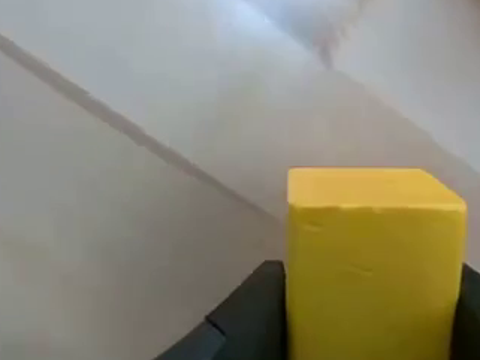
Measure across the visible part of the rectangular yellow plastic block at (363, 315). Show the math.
True size ~ 2.8 cm
Edge pixels: (287, 315), (453, 315)
Size in the image = 453 - 287 = 166 px
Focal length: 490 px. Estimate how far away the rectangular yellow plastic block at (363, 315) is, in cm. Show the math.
Depth = focal length * true size / size in the image = 490 * 2.8 / 166 = 8.3 cm
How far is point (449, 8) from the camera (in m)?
0.134
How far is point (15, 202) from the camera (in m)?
0.131
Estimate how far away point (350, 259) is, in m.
0.080
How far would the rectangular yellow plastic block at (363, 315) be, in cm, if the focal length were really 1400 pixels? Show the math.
Depth = focal length * true size / size in the image = 1400 * 2.8 / 166 = 23.6 cm
